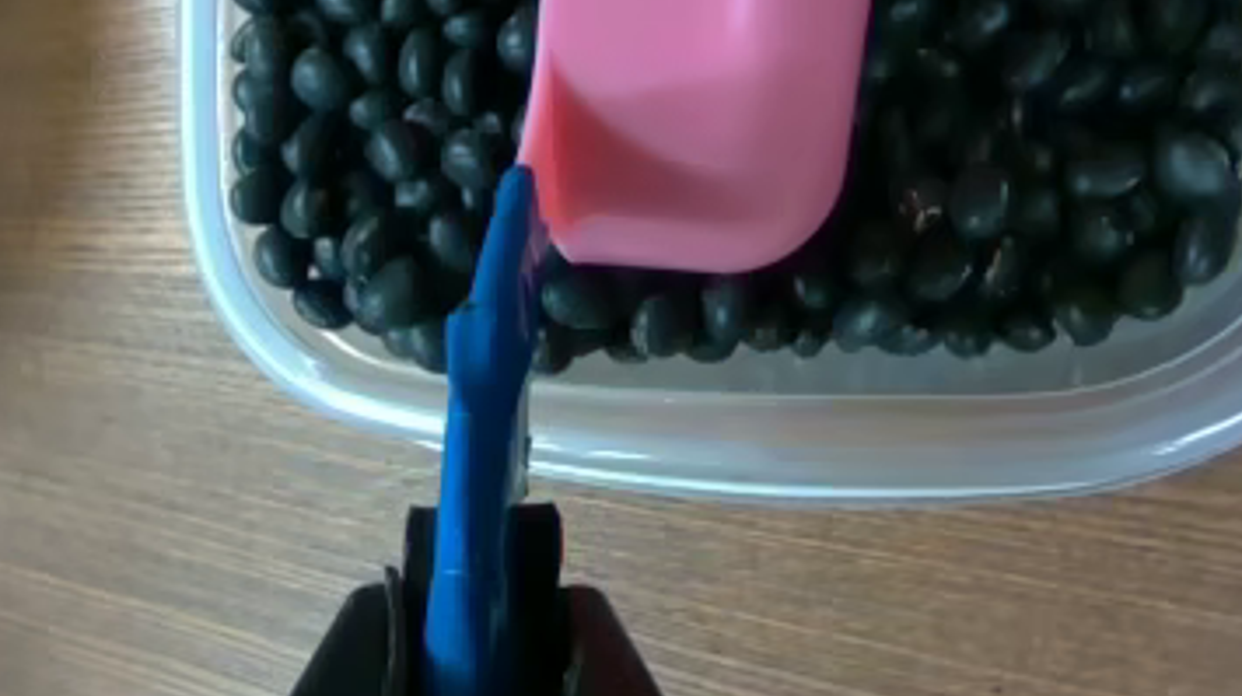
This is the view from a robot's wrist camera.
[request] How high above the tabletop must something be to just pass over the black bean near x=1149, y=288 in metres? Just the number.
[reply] 0.039
